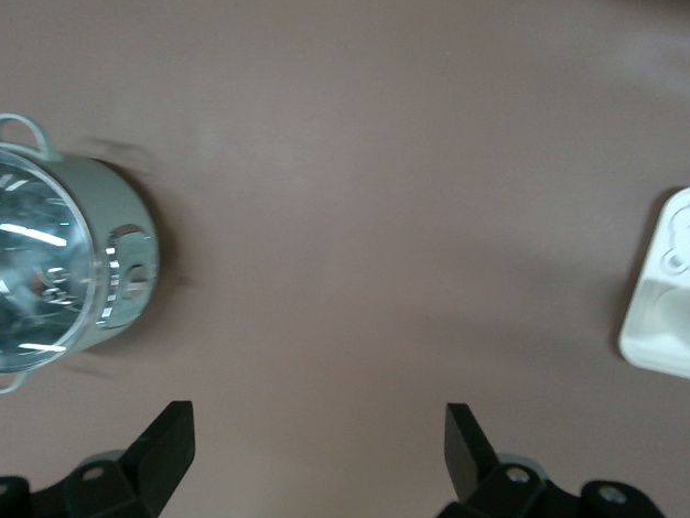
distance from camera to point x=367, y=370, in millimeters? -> I'd say 561 millimeters.
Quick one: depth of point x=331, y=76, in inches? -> It's 20.4 inches away.
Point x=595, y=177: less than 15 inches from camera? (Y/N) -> N
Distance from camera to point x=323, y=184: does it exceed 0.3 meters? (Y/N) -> Y
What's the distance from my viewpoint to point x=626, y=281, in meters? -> Estimated at 0.515 meters.
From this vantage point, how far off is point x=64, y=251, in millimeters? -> 521 millimeters.
